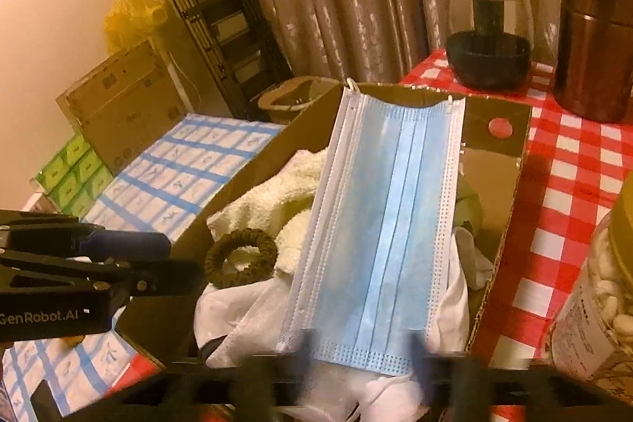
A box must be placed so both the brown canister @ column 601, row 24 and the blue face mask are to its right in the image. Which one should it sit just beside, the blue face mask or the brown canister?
The blue face mask
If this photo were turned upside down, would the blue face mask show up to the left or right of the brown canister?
Right
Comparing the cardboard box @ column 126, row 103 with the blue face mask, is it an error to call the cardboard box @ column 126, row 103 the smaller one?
Yes
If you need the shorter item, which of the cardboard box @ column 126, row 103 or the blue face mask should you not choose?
The cardboard box
